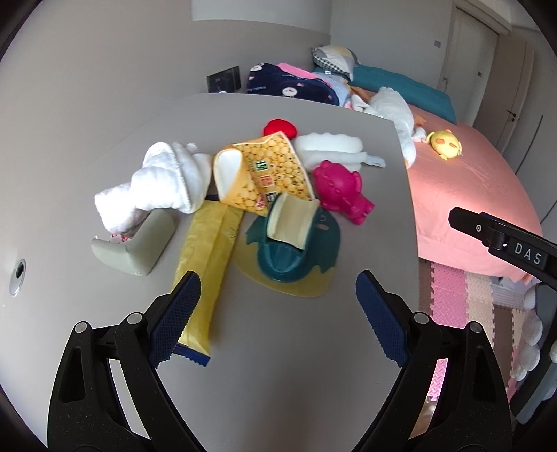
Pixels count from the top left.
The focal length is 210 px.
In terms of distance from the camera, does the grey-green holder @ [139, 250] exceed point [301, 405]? yes
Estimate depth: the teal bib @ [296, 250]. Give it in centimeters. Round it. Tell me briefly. The range from the camera to the teal bib @ [296, 250] is 15 cm.
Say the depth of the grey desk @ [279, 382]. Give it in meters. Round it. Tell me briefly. In this image, the depth of the grey desk @ [279, 382] is roughly 0.11 m.
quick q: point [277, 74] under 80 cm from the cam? yes
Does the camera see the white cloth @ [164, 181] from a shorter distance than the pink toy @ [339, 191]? yes
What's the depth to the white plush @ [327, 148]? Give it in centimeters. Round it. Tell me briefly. Relative to the camera, the white plush @ [327, 148] sits at a depth of 23 cm.
